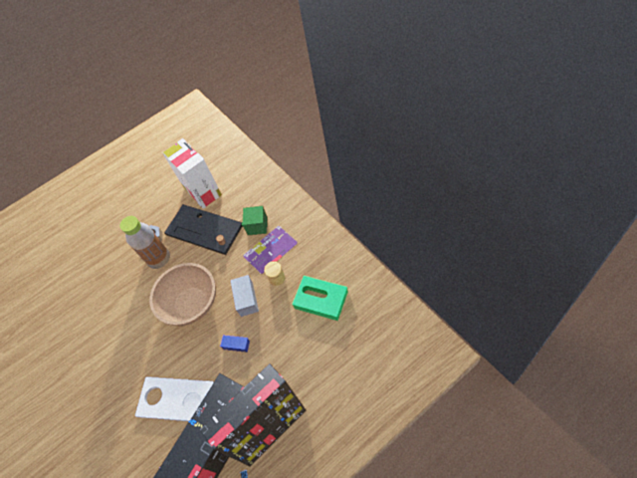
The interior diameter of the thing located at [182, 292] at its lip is 101 mm.
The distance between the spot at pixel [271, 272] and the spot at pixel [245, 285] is 48 mm.
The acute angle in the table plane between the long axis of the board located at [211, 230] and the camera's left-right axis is 23°.
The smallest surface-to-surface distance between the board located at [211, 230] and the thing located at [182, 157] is 7 mm.
